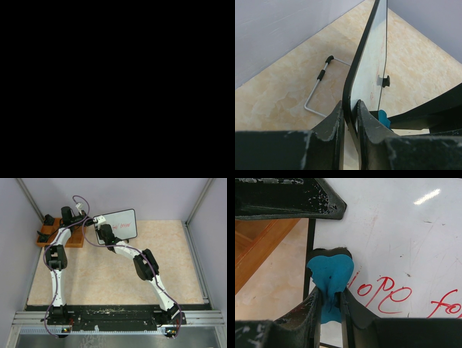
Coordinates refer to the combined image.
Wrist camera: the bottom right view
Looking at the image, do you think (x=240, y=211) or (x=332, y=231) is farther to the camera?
(x=332, y=231)

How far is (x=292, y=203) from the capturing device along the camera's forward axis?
0.106m

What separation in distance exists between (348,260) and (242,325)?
93 mm

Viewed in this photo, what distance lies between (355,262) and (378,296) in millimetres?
43

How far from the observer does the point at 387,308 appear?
0.544ft

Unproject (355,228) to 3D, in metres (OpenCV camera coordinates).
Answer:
(0.005, -0.027, 0.133)

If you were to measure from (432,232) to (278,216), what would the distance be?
0.365 ft

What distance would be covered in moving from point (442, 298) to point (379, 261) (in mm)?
66

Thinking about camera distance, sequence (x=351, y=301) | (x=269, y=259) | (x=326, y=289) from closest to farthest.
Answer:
1. (x=351, y=301)
2. (x=326, y=289)
3. (x=269, y=259)

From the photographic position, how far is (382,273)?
0.149 meters

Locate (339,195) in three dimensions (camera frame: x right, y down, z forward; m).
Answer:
(-0.006, -0.049, 0.120)

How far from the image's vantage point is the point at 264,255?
0.258 metres

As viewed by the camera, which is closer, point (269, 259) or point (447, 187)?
point (447, 187)

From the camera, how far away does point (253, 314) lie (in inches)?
9.03

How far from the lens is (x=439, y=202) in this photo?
118 millimetres

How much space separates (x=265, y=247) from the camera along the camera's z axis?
0.251m

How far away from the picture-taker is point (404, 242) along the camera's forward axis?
0.134m
